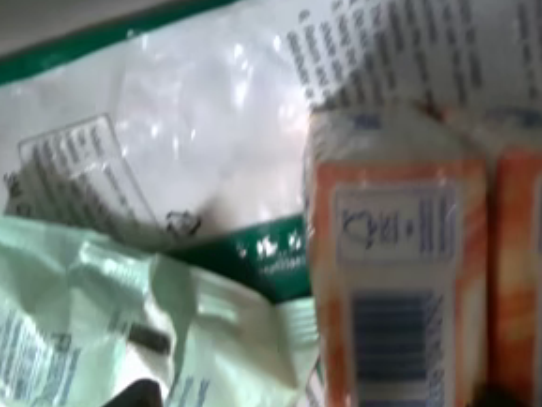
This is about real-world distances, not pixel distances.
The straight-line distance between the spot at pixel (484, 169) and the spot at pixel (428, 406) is 37 mm.
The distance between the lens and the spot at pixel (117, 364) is 133 mm.
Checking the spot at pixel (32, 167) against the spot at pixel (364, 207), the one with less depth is the spot at pixel (364, 207).
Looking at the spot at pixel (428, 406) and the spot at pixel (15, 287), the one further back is the spot at pixel (15, 287).
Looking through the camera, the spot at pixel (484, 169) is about 85 mm away.
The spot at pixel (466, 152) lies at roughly 84 mm from the camera.
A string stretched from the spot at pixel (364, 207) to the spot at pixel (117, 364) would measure 76 mm.
